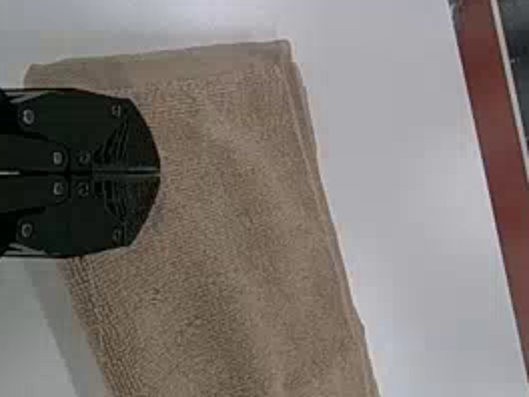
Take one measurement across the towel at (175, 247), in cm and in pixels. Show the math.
Actual size ≈ 15.6 cm
Endpoints: (65, 274), (328, 210)
Apparent size = √((328 − 65)² + (274 − 210)²) = 271 px
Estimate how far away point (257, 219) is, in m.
0.24
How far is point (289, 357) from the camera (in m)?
0.25
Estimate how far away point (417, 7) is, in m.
0.42
